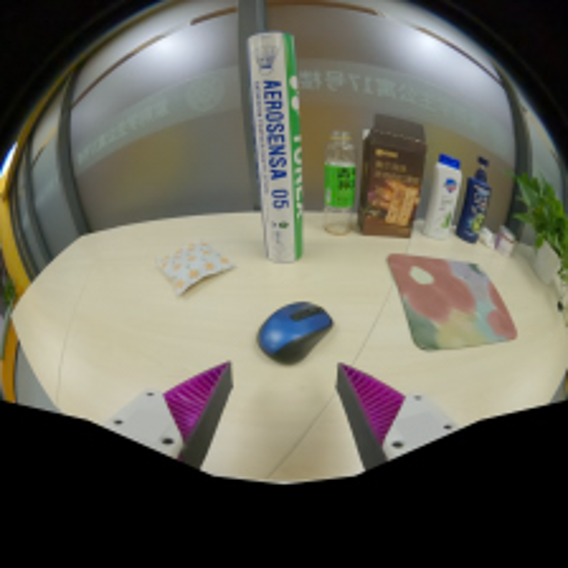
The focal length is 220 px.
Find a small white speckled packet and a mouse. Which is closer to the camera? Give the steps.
Small white speckled packet: at (191, 262), depth ≈ 34.9 cm
Mouse: at (292, 330), depth ≈ 22.8 cm
Depths: 22.8 < 34.9
Answer: mouse
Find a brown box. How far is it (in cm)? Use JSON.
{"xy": [394, 148], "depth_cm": 30.7}
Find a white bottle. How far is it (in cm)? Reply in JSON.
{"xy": [447, 181], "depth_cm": 33.2}
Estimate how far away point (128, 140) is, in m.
0.486
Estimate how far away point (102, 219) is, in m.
0.705
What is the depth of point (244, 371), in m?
0.230
